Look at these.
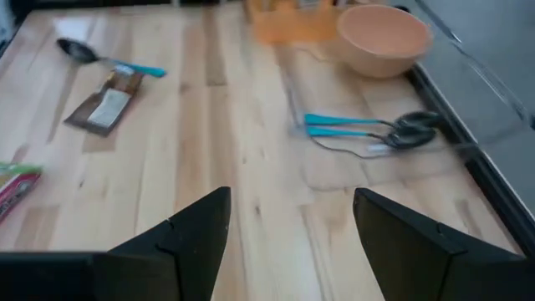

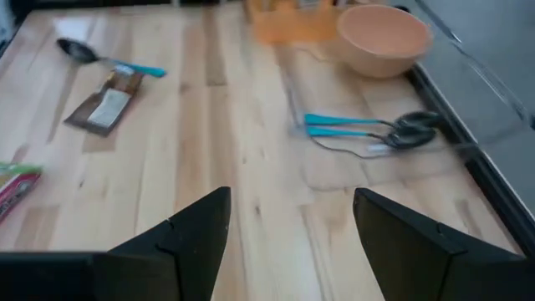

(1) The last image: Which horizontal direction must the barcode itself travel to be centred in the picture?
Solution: right
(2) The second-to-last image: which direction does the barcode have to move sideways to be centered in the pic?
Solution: right
